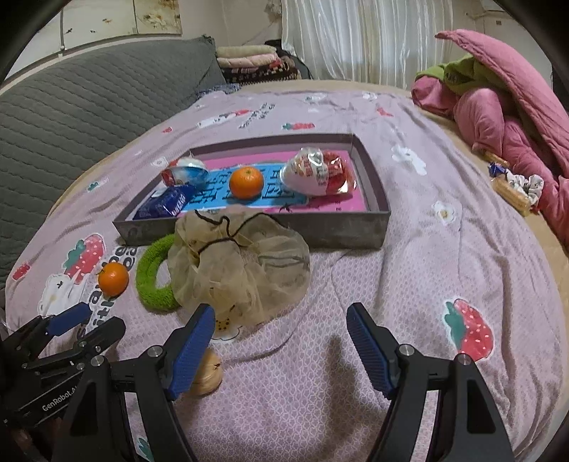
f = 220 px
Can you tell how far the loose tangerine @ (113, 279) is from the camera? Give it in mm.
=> roughly 169 mm
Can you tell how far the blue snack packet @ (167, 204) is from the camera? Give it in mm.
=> roughly 227 mm
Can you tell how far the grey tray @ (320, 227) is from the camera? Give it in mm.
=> roughly 172 mm
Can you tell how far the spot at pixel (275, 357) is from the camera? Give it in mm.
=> roughly 131 mm
